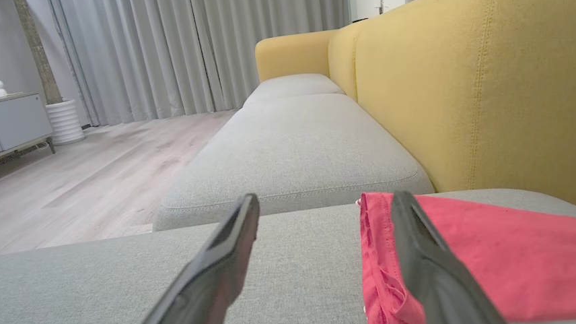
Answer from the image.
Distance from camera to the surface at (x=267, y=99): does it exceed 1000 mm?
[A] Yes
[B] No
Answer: A
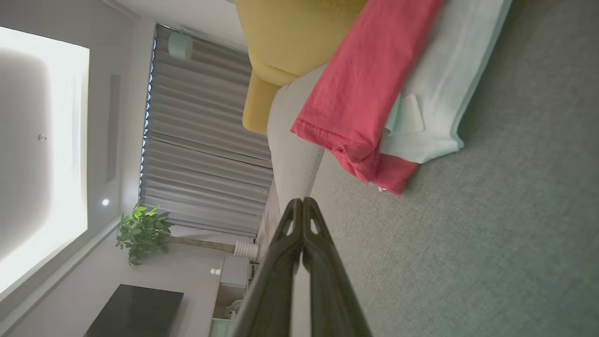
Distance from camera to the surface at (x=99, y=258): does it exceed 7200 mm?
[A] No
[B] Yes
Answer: A
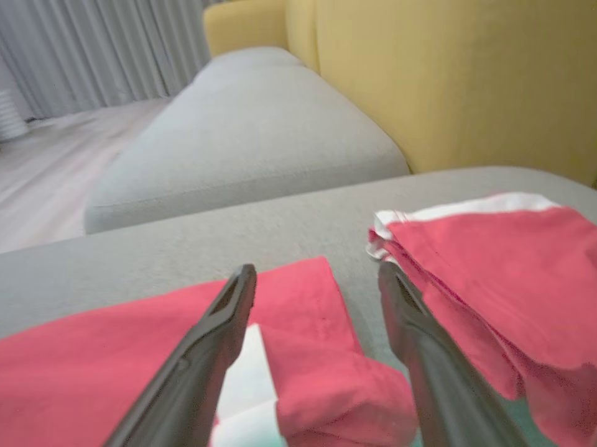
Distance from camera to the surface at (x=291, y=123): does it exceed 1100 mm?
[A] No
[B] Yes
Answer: A
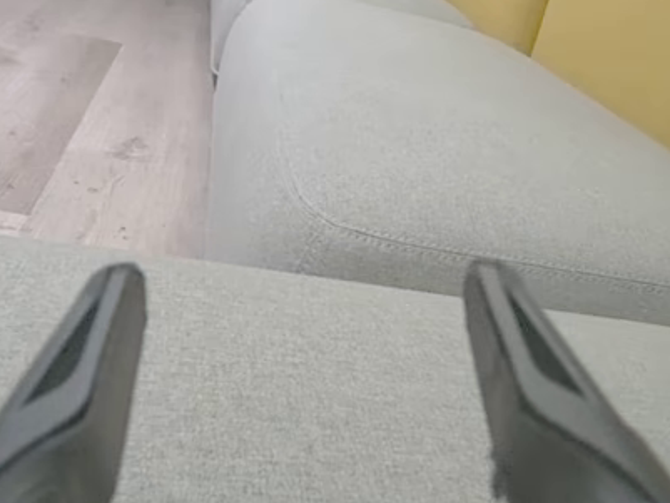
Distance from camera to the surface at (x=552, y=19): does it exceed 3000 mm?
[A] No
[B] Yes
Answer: A
